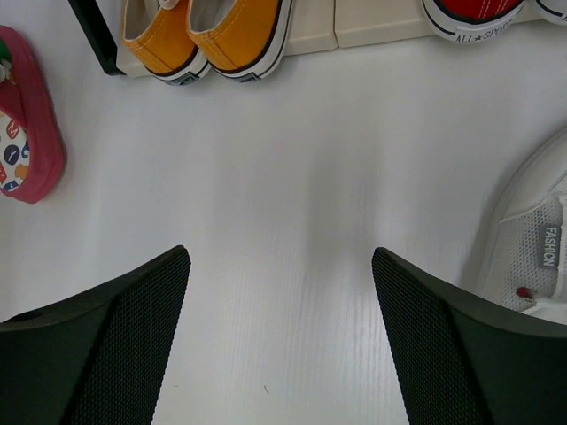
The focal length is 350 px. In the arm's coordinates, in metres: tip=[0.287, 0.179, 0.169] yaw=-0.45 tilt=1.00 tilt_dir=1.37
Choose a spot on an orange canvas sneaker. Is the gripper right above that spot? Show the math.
Orange canvas sneaker: at (154, 31)
Spot straight below the gripper: (347, 247)
Error right in the image ≈ -0.128 m
Error up in the image ≈ 0.164 m
Image right, in the arm's axes = (cos(yaw), sin(yaw)) = (cos(-0.45), sin(-0.45)) = (0.900, -0.435)
Image up, in the arm's axes = (-sin(yaw), cos(yaw)) = (0.435, 0.900)
Move = error right × image right + error up × image up = -0.128 × (0.900, -0.435) + 0.164 × (0.435, 0.900) = (-0.044, 0.203) m
Goal = tip + move = (0.287, 0.179) + (-0.044, 0.203) = (0.243, 0.382) m
Distance to move = √((-0.044)² + 0.203²) = 0.208 m
Lined up (within 0.02 m)? 0.208 ≥ 0.02, so no
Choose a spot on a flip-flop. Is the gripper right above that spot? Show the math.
Flip-flop: at (32, 158)
Spot straight below the gripper: (347, 247)
Error right in the image ≈ -0.340 m
Error up in the image ≈ 0.092 m
Image right, in the arm's axes = (cos(yaw), sin(yaw)) = (cos(-0.45), sin(-0.45)) = (0.900, -0.435)
Image up, in the arm's axes = (-sin(yaw), cos(yaw)) = (0.435, 0.900)
Move = error right × image right + error up × image up = -0.340 × (0.900, -0.435) + 0.092 × (0.435, 0.900) = (-0.266, 0.231) m
Goal = tip + move = (0.287, 0.179) + (-0.266, 0.231) = (0.021, 0.410) m
Distance to move = √((-0.266)² + 0.231²) = 0.352 m
Lined up (within 0.02 m)? 0.352 ≥ 0.02, so no
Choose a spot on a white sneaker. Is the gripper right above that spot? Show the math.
White sneaker: at (523, 276)
Spot straight below the gripper: (347, 247)
Error right in the image ≈ 0.116 m
Error up in the image ≈ -0.014 m
Image right, in the arm's axes = (cos(yaw), sin(yaw)) = (cos(-0.45), sin(-0.45)) = (0.900, -0.435)
Image up, in the arm's axes = (-sin(yaw), cos(yaw)) = (0.435, 0.900)
Move = error right × image right + error up × image up = 0.116 × (0.900, -0.435) + (-0.014) × (0.435, 0.900) = (0.098, -0.063) m
Goal = tip + move = (0.287, 0.179) + (0.098, -0.063) = (0.385, 0.116) m
Distance to move = √(0.098² + (-0.063)²) = 0.117 m
Lined up (within 0.02 m)? 0.117 ≥ 0.02, so no
